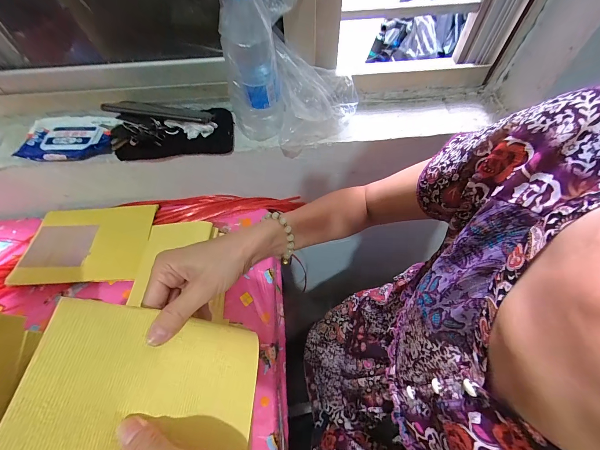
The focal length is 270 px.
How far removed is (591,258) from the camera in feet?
0.486

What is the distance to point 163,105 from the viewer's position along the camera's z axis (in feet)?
1.700

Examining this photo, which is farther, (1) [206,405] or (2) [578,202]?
(1) [206,405]

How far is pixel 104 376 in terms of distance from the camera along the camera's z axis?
0.206 meters

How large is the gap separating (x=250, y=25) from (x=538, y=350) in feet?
1.477

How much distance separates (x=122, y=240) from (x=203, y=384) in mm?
406

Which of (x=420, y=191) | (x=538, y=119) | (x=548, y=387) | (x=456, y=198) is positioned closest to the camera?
(x=548, y=387)

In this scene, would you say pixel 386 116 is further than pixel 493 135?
Yes

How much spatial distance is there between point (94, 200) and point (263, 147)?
0.393m

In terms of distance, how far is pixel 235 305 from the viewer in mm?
482

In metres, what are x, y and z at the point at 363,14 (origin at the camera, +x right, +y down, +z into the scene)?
(0.127, -0.423, 0.535)

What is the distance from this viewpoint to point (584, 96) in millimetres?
183

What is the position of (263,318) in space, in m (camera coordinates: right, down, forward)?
(-0.062, 0.159, 0.463)

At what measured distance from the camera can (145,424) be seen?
0.202 metres

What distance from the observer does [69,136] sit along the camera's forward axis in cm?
49.7

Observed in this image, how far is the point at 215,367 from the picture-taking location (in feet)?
0.780

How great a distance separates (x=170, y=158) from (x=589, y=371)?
0.567 m

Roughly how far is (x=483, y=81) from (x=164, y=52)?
101.3 centimetres

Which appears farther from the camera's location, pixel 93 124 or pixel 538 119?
pixel 93 124

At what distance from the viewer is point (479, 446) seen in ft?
0.672

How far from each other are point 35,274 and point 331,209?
55.2cm

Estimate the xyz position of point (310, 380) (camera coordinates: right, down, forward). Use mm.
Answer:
(24, 345, 598)

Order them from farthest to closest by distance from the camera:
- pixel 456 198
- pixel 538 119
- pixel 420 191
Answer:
pixel 420 191
pixel 456 198
pixel 538 119
